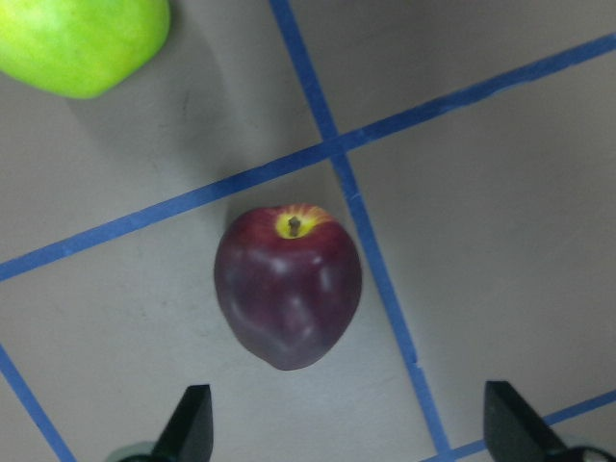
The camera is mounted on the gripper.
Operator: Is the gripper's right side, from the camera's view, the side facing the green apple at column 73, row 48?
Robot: No.
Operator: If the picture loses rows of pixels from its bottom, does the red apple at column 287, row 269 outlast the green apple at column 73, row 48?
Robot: No.
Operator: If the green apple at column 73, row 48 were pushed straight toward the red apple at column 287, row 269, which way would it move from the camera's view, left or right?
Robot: Right.
